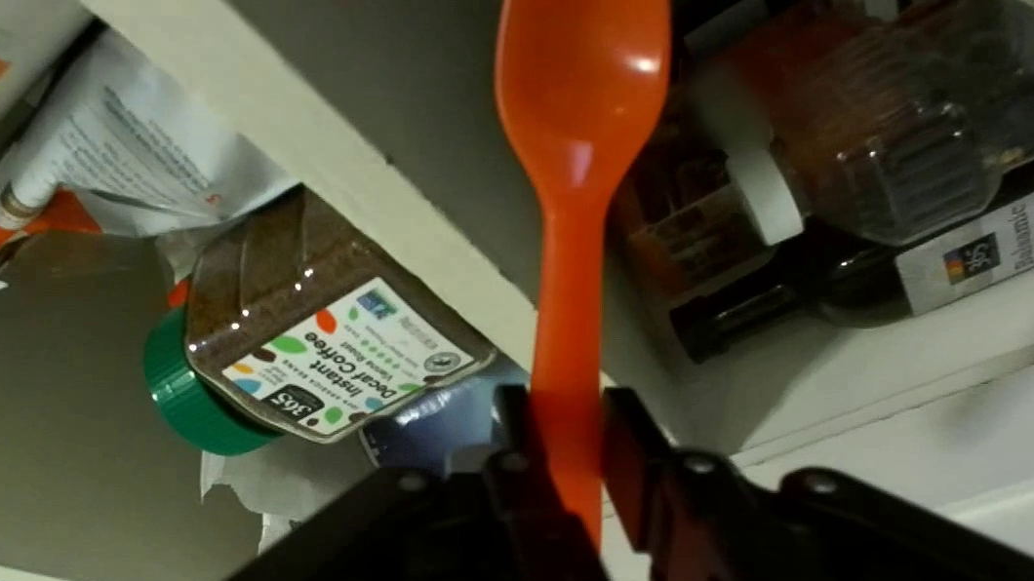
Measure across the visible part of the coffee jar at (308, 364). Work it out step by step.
Actual size ≈ 8.5 cm
Edge pixels: (196, 264), (370, 419)
Size in the image = √((370 - 196)² + (419 - 264)²) = 233 px
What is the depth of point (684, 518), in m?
0.114
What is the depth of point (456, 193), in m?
0.205
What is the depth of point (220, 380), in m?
0.246
